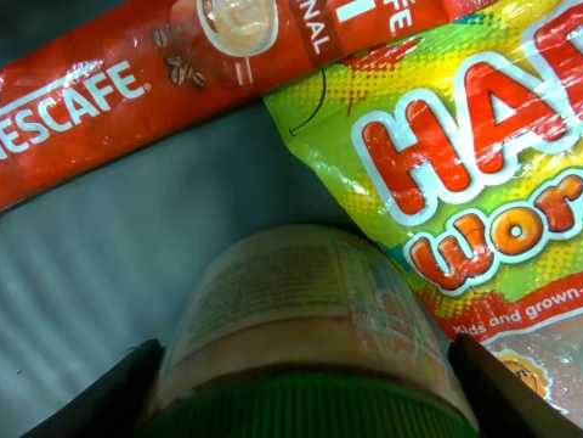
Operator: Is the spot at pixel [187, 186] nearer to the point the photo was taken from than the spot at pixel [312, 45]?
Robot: no
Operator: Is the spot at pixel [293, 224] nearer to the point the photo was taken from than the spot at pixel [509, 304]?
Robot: no
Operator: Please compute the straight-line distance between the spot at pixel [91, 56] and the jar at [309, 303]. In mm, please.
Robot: 70 mm
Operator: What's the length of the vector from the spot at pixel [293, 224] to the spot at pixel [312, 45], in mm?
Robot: 46 mm
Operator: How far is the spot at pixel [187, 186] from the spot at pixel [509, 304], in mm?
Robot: 85 mm
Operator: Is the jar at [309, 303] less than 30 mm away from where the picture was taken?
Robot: no
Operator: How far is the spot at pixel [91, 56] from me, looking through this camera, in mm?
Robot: 86 mm
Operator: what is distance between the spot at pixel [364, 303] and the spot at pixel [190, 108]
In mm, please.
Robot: 58 mm
